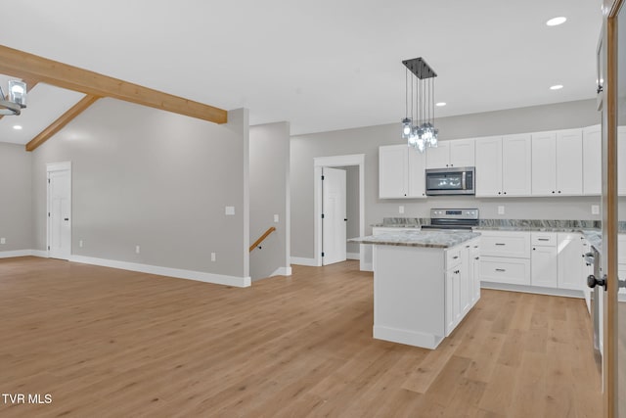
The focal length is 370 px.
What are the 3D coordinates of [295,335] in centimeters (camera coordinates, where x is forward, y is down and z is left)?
(348, 118, 16)

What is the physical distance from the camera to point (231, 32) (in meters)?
3.27

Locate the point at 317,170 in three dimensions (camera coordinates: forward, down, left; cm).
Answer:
(761, -78, -9)

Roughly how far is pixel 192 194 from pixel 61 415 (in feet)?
14.5

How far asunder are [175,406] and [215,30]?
2912 millimetres

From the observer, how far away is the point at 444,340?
3324 mm

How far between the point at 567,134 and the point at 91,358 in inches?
239

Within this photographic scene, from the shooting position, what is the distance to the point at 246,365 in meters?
2.82

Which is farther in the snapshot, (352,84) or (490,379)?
(352,84)

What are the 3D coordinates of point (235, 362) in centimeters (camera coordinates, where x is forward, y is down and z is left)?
(287, 119, 60)

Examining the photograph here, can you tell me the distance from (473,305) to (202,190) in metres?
4.36

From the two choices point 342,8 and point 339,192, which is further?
point 339,192

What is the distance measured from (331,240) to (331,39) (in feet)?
16.1

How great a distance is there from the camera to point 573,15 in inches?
117

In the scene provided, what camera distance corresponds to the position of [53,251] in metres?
8.86

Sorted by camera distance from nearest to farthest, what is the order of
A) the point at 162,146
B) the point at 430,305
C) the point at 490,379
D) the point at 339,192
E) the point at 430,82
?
the point at 490,379, the point at 430,305, the point at 430,82, the point at 162,146, the point at 339,192

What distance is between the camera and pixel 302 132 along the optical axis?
25.2 feet

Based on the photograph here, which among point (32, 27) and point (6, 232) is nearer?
point (32, 27)

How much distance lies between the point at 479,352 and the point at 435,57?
283 centimetres

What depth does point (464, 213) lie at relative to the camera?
19.8 ft

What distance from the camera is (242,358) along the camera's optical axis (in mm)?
2945

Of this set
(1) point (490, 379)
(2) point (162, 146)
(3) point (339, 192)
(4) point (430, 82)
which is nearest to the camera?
(1) point (490, 379)

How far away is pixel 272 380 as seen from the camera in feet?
8.43
